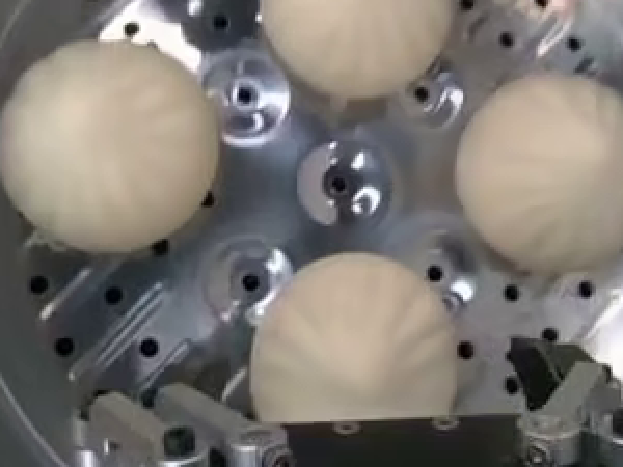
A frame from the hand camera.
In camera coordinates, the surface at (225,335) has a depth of 26.1 cm.
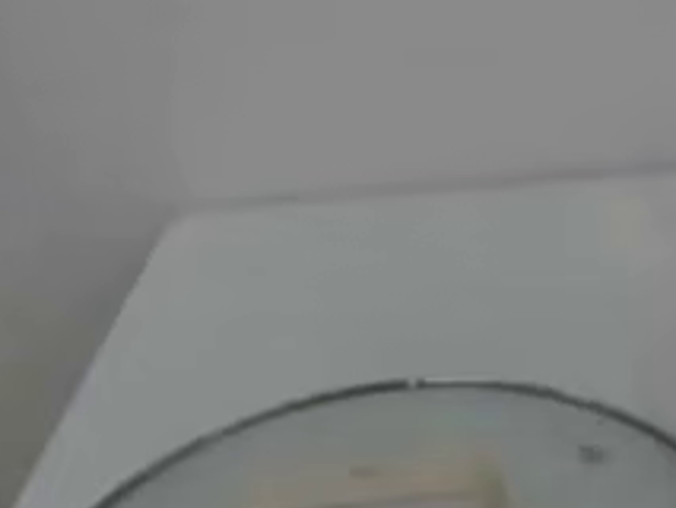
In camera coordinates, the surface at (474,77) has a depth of 63.2 cm.
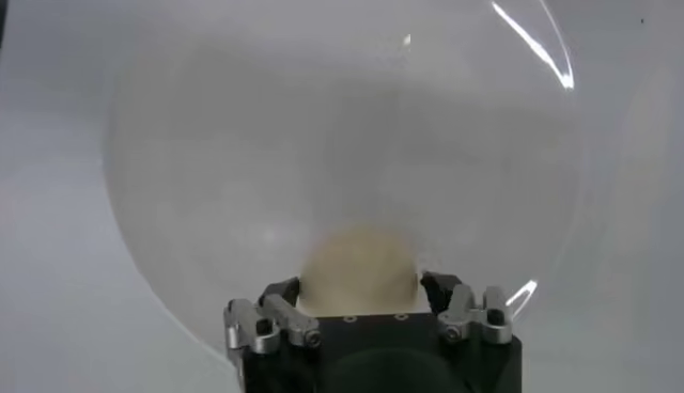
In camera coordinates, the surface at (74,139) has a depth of 22.2 cm.
